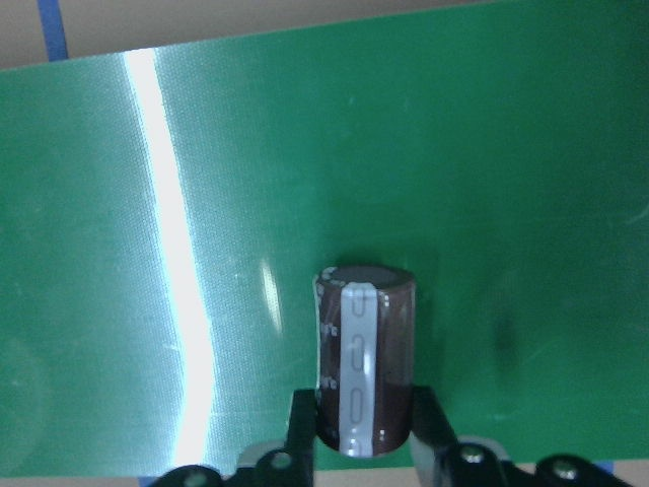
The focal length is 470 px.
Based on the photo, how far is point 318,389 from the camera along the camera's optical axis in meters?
0.144

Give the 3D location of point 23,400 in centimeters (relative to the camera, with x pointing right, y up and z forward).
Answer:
(-11.6, -6.0, 17.5)

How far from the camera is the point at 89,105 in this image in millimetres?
150

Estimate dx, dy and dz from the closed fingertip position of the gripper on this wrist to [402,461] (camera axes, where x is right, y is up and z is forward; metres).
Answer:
(0.014, -0.018, 0.006)

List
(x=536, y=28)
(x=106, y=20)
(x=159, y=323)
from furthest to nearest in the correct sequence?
(x=106, y=20) > (x=159, y=323) > (x=536, y=28)

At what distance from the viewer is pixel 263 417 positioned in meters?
0.168

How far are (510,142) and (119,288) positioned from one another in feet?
0.453

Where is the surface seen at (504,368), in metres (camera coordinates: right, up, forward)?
(0.058, -0.043, 0.156)

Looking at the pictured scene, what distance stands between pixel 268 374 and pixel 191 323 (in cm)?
3.3

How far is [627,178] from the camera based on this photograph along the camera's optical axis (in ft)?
0.462

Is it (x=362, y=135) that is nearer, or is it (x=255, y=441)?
(x=362, y=135)

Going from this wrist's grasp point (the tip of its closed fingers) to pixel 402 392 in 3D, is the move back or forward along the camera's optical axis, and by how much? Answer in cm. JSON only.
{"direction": "back", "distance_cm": 2.1}

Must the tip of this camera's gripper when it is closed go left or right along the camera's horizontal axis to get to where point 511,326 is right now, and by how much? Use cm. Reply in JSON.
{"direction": "right", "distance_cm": 4.8}

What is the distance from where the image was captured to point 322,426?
0.461ft

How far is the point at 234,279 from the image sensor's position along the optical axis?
0.159 metres

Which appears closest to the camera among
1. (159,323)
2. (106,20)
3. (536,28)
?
(536,28)

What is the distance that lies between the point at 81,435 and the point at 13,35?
0.179m

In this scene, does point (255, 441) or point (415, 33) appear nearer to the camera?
point (415, 33)

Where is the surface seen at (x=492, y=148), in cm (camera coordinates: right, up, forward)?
(4.9, 2.8, 14.2)

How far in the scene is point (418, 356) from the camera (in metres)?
0.158

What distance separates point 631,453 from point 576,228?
0.080 meters

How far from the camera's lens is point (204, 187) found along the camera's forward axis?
153mm

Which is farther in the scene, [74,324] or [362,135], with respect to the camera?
[74,324]

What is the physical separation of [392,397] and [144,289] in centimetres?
9.2

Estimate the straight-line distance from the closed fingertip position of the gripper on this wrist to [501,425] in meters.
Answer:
0.048

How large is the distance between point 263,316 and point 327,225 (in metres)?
0.039

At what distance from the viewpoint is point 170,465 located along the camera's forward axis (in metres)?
0.175
